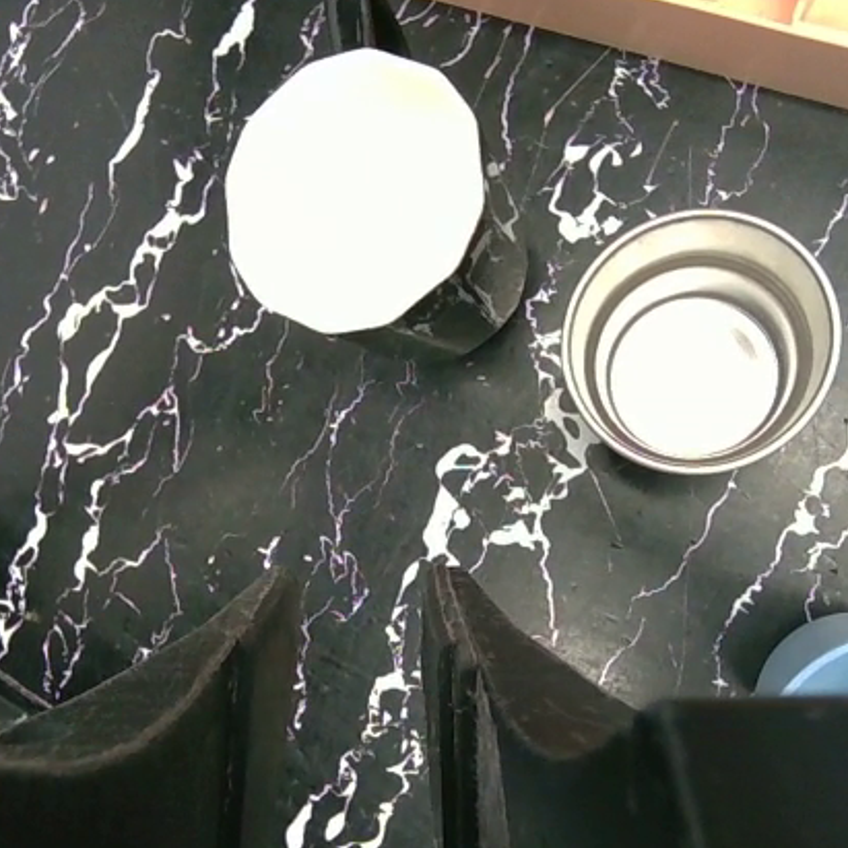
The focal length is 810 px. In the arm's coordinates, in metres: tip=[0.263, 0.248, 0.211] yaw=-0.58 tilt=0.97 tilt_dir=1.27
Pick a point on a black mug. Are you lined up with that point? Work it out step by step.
Black mug: pixel (355, 192)
Spot straight below the gripper: (548, 545)
Gap right in the picture ≈ -0.035 m
Gap up in the picture ≈ 0.108 m
Picture right, in the arm's axes = (cos(yaw), sin(yaw)) = (cos(-0.58), sin(-0.58)) = (0.836, -0.548)
Picture up, in the arm's axes = (-sin(yaw), cos(yaw)) = (0.548, 0.836)
Move = gap right × picture right + gap up × picture up = -0.035 × (0.836, -0.548) + 0.108 × (0.548, 0.836) = (0.030, 0.109) m
Target = tip + move = (0.263, 0.248) + (0.030, 0.109) = (0.293, 0.357) m
Distance to move = √(0.030² + 0.109²) = 0.113 m
Lined up (within 0.02 m)? 0.113 ≥ 0.02, so no
